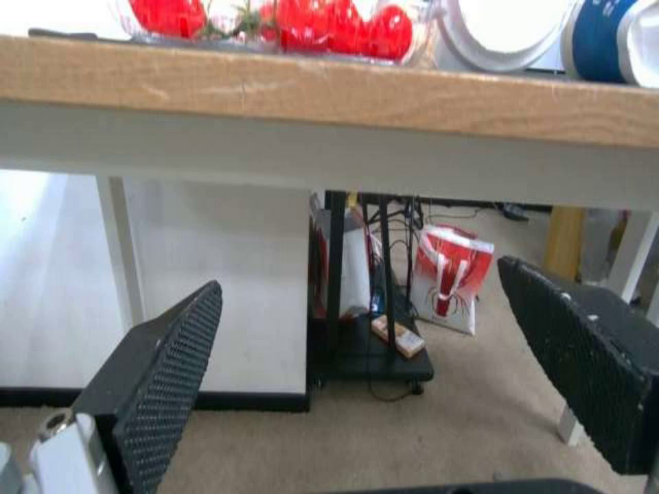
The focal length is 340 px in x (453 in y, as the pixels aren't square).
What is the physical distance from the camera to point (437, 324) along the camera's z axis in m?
1.434

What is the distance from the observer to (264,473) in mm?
841

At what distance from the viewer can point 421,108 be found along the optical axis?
0.158m

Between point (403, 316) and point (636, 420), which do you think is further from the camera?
point (403, 316)

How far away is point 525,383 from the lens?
46.58 inches

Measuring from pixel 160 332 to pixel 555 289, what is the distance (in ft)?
0.344

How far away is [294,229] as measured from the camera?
2.777 ft

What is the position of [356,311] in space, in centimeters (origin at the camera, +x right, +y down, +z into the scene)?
(8.7, 15.6, 119.6)

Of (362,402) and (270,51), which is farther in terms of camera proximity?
(362,402)

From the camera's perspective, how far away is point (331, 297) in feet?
3.406

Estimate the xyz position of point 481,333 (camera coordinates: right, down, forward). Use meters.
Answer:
(0.633, 0.253, 1.418)

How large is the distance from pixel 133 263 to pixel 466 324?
1.208 m

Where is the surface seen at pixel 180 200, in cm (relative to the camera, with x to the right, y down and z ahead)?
(-36.9, -9.8, 80.8)

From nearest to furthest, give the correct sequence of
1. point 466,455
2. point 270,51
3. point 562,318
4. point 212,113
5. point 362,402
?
point 562,318 < point 212,113 < point 270,51 < point 466,455 < point 362,402

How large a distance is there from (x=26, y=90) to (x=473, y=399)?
1205 millimetres

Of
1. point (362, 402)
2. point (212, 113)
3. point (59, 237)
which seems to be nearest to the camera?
point (212, 113)

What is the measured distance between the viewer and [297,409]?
997mm

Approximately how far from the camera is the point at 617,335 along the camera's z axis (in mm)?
74

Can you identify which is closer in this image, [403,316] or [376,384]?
[376,384]

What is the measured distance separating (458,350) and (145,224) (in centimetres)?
112.1

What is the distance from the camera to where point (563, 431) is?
1001mm

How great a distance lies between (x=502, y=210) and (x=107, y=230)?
296.1 centimetres

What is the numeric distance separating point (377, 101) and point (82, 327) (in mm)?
1035
